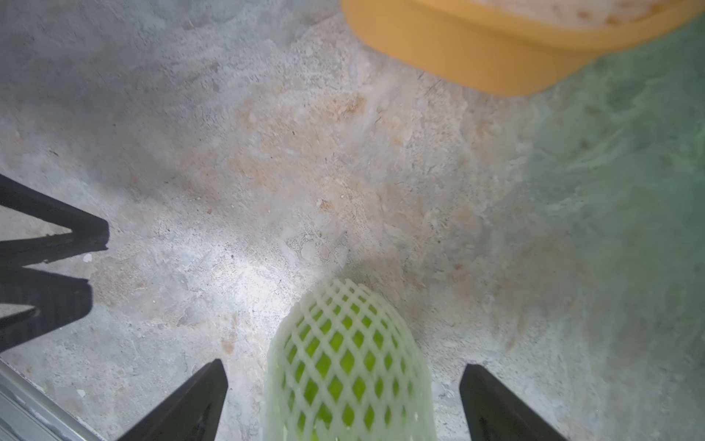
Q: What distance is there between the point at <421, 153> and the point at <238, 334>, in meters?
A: about 0.178 m
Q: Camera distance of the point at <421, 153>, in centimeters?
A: about 15.8 cm
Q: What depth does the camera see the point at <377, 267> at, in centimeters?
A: about 16.7 cm
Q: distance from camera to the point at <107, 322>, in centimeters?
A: about 20.5 cm
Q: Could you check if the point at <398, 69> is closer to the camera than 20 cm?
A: yes
